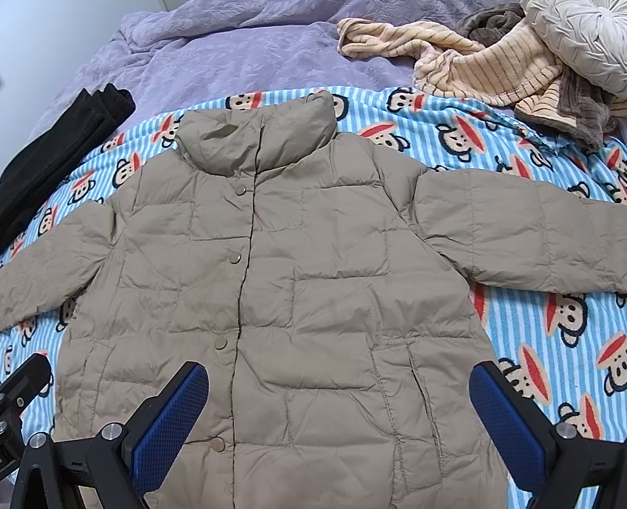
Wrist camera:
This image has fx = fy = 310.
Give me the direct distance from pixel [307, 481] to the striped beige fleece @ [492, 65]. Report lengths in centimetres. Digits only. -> 66.9
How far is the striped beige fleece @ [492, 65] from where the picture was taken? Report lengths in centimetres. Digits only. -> 41.6
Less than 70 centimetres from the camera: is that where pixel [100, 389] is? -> yes
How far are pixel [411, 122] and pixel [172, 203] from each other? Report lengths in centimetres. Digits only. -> 37.7
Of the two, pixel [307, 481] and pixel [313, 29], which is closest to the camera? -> pixel [307, 481]
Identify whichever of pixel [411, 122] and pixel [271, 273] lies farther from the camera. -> pixel [411, 122]
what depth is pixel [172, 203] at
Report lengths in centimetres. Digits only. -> 40.4
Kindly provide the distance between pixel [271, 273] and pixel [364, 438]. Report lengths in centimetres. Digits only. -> 19.6
